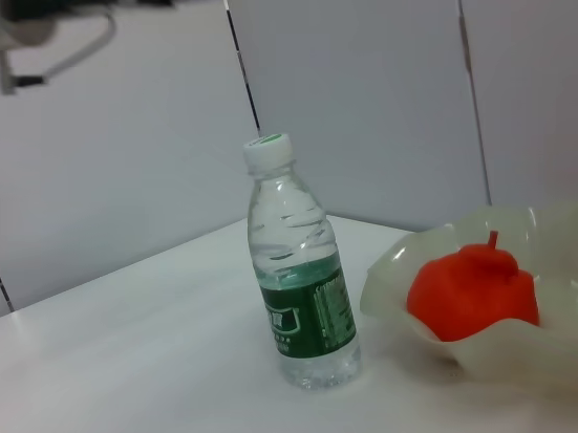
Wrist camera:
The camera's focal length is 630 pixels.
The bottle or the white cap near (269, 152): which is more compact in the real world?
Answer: The white cap.
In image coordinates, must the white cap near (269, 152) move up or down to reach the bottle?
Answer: Down.
